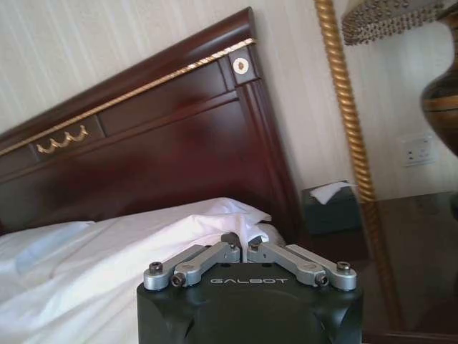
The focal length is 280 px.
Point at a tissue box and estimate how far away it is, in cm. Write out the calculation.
Pixel: (329, 208)
Opposite edges: (302, 212), (358, 203)
Size in pixels = √((358 - 302)² + (212 - 203)²) = 57 px
Physical size ≈ 13.4 cm
Depth = focal length × physical size / size in pixels = 280 × 13.4 / 57 = 65.8 cm
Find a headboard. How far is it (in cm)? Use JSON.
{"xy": [144, 142], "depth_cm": 106.8}
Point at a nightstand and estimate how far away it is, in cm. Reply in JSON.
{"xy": [408, 264], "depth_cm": 55.7}
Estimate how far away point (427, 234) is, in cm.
61.9
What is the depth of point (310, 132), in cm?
86.0
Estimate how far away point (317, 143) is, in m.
0.862
